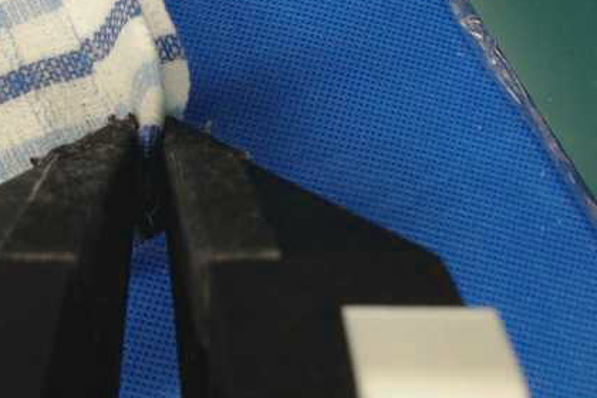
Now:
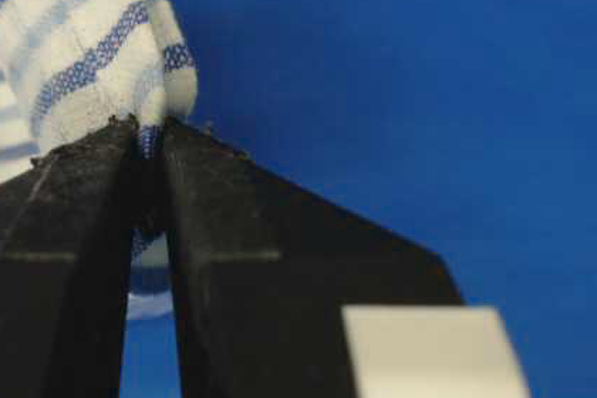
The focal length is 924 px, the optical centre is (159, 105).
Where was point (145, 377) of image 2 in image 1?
out of view
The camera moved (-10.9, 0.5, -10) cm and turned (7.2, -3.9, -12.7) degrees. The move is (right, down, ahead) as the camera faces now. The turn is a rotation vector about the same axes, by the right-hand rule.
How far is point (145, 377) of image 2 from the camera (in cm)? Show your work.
Same point in image 1: out of view, so can't triangulate
Depth ≈ 27.9 cm
